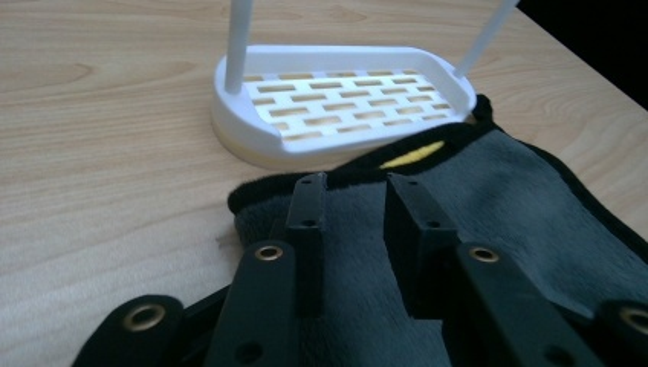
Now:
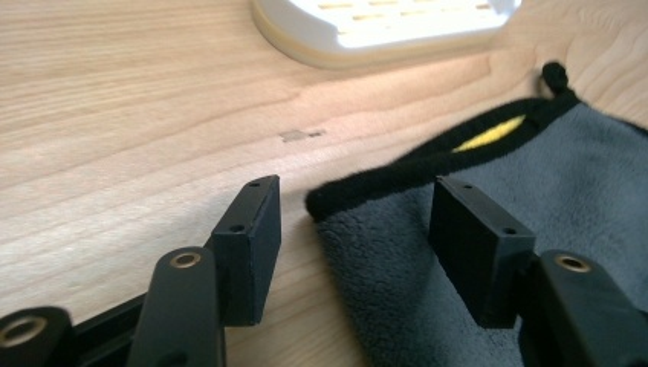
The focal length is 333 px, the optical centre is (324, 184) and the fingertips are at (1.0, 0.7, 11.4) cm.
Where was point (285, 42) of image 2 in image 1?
[235, 147]
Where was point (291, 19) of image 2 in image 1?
[239, 129]
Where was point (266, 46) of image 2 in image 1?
[219, 149]
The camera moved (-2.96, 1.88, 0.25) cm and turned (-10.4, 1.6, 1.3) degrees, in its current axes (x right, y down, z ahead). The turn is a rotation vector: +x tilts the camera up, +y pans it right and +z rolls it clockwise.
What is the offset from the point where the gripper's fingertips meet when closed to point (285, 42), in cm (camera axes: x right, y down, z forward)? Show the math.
In image 1: (235, 147)
Lens distortion: small
With the camera's turn undone = (235, 147) rotated by (10.4, -1.6, -1.3) degrees = (220, 86)
Shift in x = 220 - 285 = -65 px
Pixels from centre = 220 - 324 = -104 px
Depth = (focal length * move right - pixels from centre * move ahead) / shift = (333 * (-2.96) - (-104) * 0.25) / (-65) = (-985.68 - (-26)) / (-65) = -959.68 / (-65) = 14.8 cm
Right of the camera = (x - centre x) * depth / focal length = (285 - 324) * 14.8 / 333 = -1.7 cm
Down from the camera = (y - centre y) * depth / focal length = (42 - 184) * 14.8 / 333 = -6.3 cm
Offset = (right, down, depth) - fingertips = (-1.7, -6.3, 14.8) - (1.0, 0.7, 11.4) = (-2.7, -7.0, 3.4) cm
Between the fingers? no
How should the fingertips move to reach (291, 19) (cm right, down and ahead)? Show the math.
In image 1: (239, 129)
Lens distortion: small
With the camera's turn undone = (239, 129) rotated by (10.4, -1.6, -1.3) degrees = (223, 66)
Shift in x = 223 - 291 = -68 px
Pixels from centre = 223 - 324 = -101 px
Depth = (focal length * move right - pixels from centre * move ahead) / shift = (333 * (-2.96) - (-101) * 0.25) / (-68) = (-985.68 - (-25.25)) / (-68) = -960.43 / (-68) = 14.1 cm
Right of the camera = (x - centre x) * depth / focal length = (291 - 324) * 14.1 / 333 = -1.4 cm
Down from the camera = (y - centre y) * depth / focal length = (19 - 184) * 14.1 / 333 = -7.0 cm
Offset = (right, down, depth) - fingertips = (-1.4, -7.0, 14.1) - (1.0, 0.7, 11.4) = (-2.4, -7.7, 2.7) cm
Between the fingers? no
